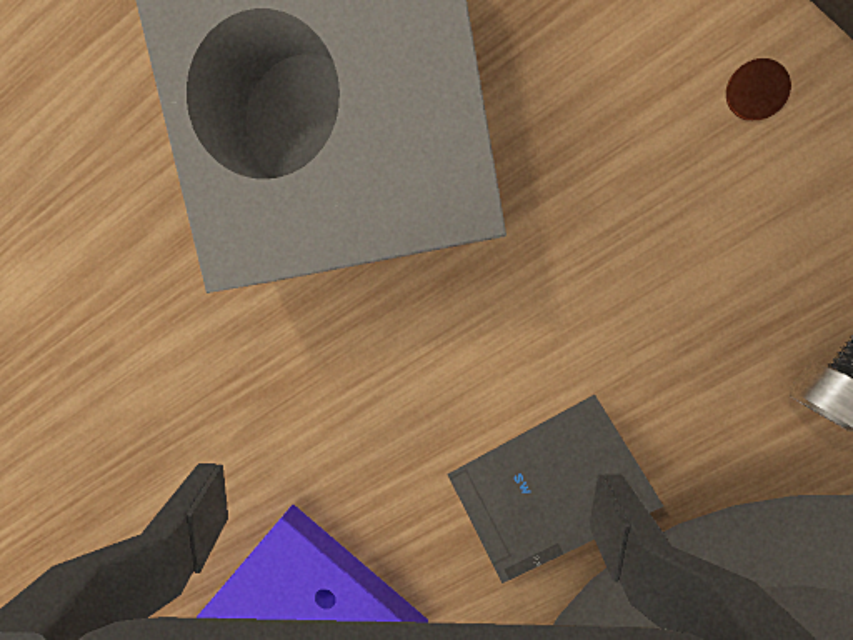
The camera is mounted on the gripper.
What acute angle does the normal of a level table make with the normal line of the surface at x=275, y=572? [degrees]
0°

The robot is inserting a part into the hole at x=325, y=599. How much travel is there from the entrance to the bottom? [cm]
1.1 cm

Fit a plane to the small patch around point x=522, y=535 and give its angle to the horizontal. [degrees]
19°

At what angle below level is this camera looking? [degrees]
78°

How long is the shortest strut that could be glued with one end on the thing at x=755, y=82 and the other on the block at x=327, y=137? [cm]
8.9 cm

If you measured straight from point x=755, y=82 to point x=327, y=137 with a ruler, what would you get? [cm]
16.3 cm

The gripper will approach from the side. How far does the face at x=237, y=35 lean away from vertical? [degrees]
0°

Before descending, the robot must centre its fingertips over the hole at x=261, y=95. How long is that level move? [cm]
13.3 cm

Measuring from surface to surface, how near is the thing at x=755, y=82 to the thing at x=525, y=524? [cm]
12.0 cm

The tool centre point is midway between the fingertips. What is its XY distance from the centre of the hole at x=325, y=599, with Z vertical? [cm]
10.1 cm

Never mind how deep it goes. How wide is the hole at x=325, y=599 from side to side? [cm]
1.0 cm

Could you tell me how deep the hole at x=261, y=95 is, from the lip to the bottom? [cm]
4.1 cm

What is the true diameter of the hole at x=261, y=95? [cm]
5.3 cm

